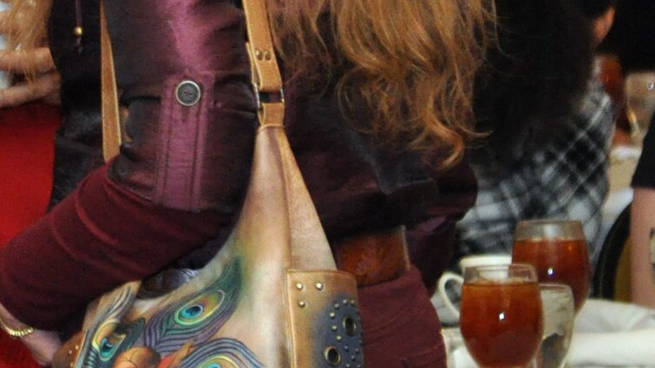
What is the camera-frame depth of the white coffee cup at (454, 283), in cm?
484.0
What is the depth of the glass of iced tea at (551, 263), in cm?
448.8
